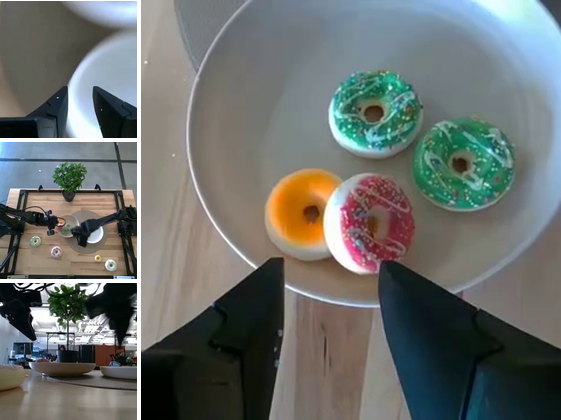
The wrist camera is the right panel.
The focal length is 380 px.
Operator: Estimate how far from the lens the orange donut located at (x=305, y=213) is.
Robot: roughly 0.193 metres
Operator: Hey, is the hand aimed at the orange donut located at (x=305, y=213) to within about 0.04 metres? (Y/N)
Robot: Y
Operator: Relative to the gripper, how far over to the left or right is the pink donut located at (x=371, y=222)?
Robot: 0.020 metres right
